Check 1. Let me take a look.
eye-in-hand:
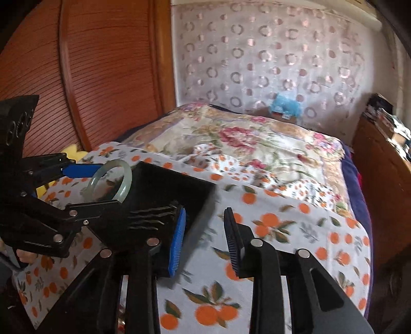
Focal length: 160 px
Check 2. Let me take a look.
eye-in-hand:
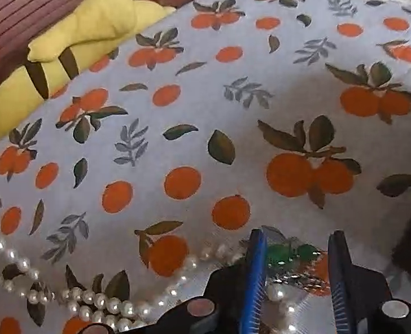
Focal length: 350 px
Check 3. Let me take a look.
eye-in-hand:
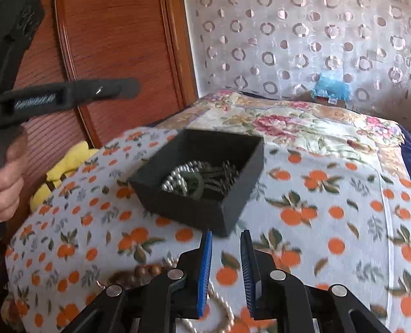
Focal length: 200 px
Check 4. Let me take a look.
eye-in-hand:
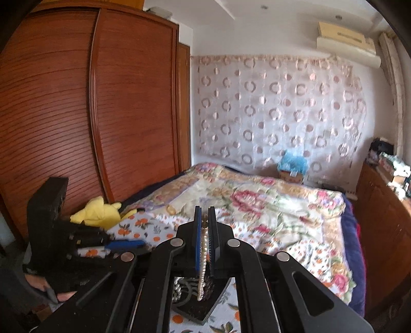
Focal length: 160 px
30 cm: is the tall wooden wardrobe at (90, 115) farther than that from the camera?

Yes

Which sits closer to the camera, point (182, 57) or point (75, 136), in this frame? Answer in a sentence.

Of point (182, 57) and point (75, 136), nearest the camera position is point (75, 136).

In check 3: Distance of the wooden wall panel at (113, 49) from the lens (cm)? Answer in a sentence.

The z-distance from the camera to the wooden wall panel at (113, 49) is 84.9 cm.

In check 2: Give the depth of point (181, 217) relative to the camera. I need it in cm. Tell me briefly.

The depth of point (181, 217) is 17.8 cm.

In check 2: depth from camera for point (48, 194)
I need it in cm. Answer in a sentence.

Relative to the camera, point (48, 194) sits at a depth of 21.5 cm.

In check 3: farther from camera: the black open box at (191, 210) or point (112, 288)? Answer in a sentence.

Comparing how far the black open box at (191, 210) and point (112, 288) are from the camera, the farther is the black open box at (191, 210).

